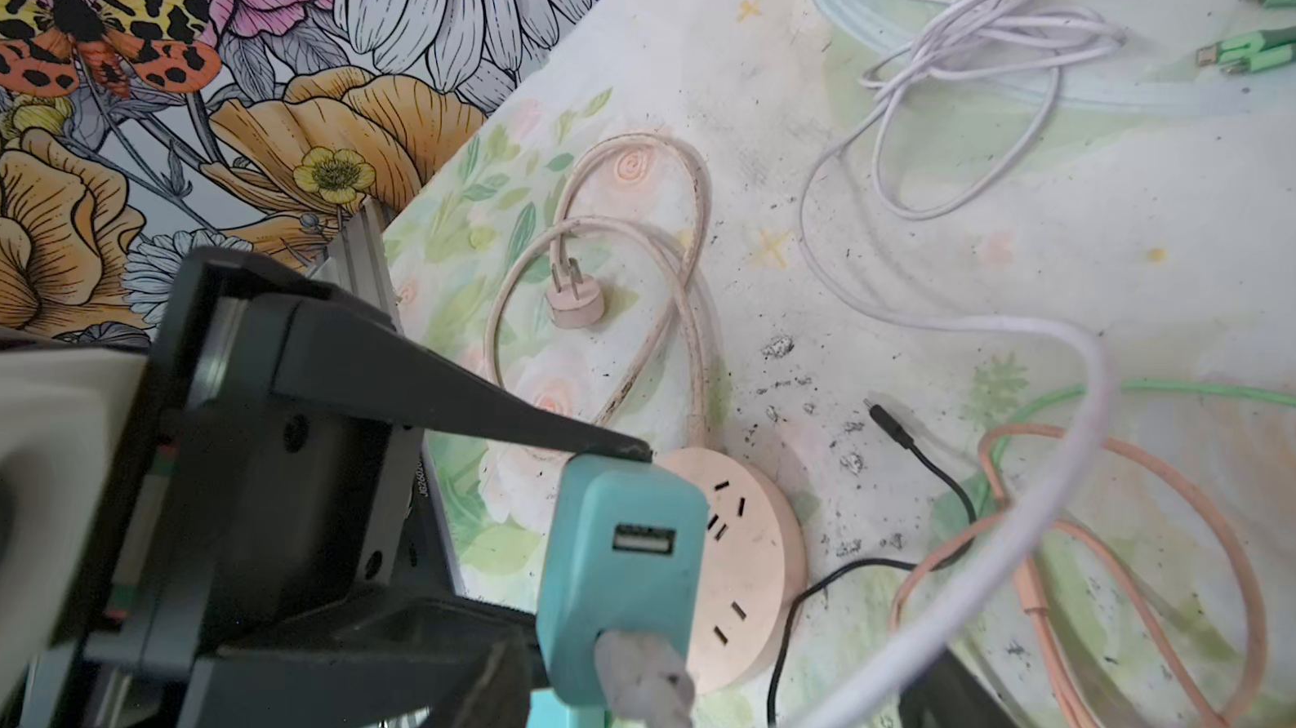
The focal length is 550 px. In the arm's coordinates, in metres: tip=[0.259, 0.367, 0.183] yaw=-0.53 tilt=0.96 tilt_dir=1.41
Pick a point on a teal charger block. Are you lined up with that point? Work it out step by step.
Teal charger block: pixel (628, 533)
Going straight down, the gripper lands at: (707, 659)
Gap right in the picture ~ -0.014 m
Gap up in the picture ~ 0.020 m
Picture right, in the arm's axes = (cos(yaw), sin(yaw)) = (cos(-0.53), sin(-0.53)) = (0.863, -0.506)
Picture up, in the arm's axes = (-sin(yaw), cos(yaw)) = (0.506, 0.863)
Move = gap right * picture right + gap up * picture up = -0.014 * (0.863, -0.506) + 0.020 * (0.506, 0.863) = (-0.002, 0.024) m
Goal = tip + move = (0.259, 0.367) + (-0.002, 0.024) = (0.257, 0.391) m
Distance to move = sqrt((-0.002)**2 + 0.024**2) = 0.024 m
Lined up (within 0.02 m)? 0.024 >= 0.02, so no
